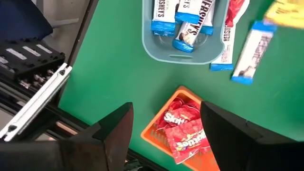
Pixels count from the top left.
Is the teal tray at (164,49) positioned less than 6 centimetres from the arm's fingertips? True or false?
False
